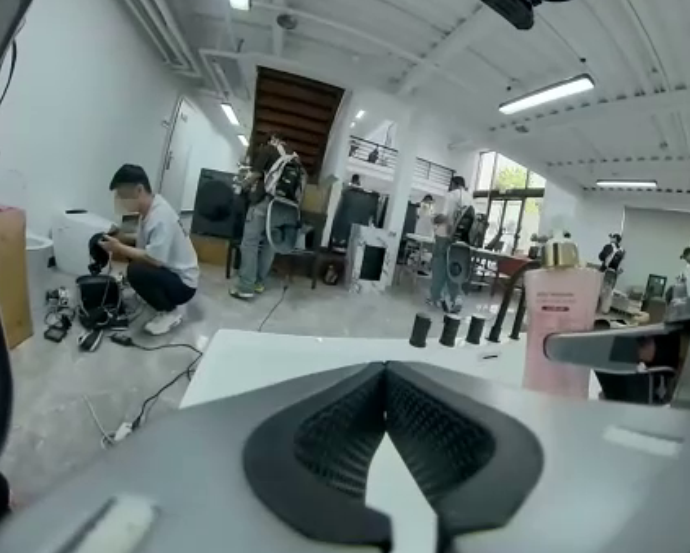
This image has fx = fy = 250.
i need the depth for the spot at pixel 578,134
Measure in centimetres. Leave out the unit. 236
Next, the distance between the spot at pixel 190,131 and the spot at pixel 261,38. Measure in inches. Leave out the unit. 103
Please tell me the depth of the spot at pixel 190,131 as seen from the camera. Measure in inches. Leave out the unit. 158
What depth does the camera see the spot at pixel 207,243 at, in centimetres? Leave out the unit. 297
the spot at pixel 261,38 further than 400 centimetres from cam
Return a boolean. False
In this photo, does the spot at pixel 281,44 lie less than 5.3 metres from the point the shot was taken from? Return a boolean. True
